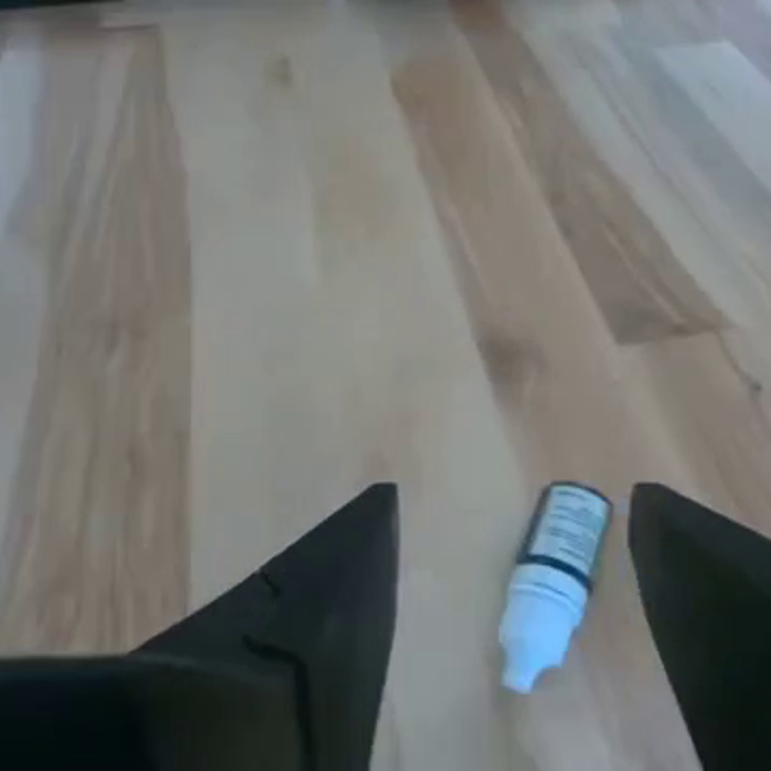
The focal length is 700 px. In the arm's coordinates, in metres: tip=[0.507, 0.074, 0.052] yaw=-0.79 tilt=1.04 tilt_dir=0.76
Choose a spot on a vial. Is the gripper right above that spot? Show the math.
Vial: at (555, 566)
Where the gripper would land: (486, 650)
Offset right in the image ≈ 0.015 m
Offset up in the image ≈ 0.012 m
Image right, in the arm's axes = (cos(yaw), sin(yaw)) = (cos(-0.79), sin(-0.79)) = (0.704, -0.710)
Image up, in the arm's axes = (-sin(yaw), cos(yaw)) = (0.710, 0.704)
Move = offset right × image right + offset up × image up = 0.015 × (0.704, -0.710) + 0.012 × (0.710, 0.704) = (0.019, -0.002) m
New position = tip + move = (0.507, 0.074) + (0.019, -0.002) = (0.526, 0.072) m
Distance to move = √(0.019² + (-0.002)²) = 0.019 m
Lined up (within 0.02 m)? 0.019 < 0.02, so yes
